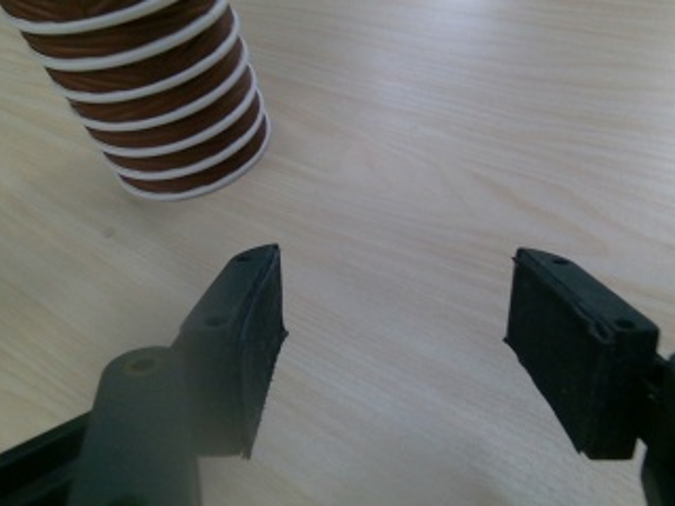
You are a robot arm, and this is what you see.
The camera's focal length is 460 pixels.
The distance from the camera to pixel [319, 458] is 14.7 centimeters.
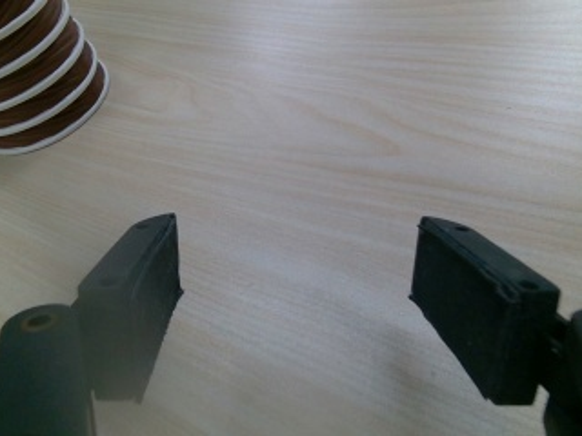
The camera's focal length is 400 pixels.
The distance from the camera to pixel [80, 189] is 18.9 centimeters.
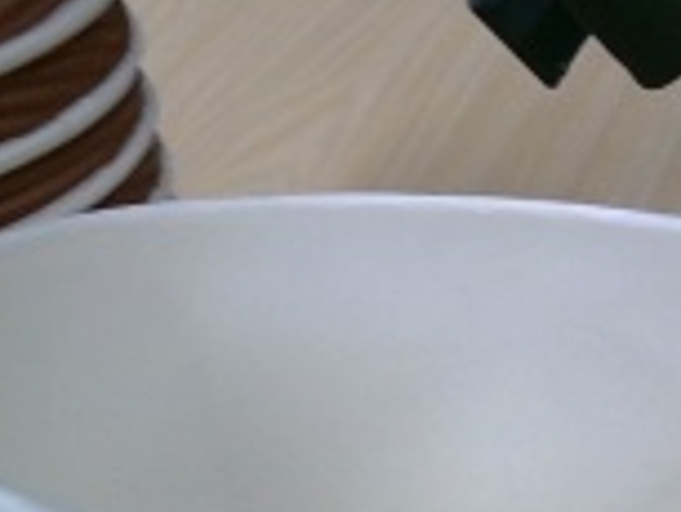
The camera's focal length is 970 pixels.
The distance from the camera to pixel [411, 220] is 10.6 centimeters.
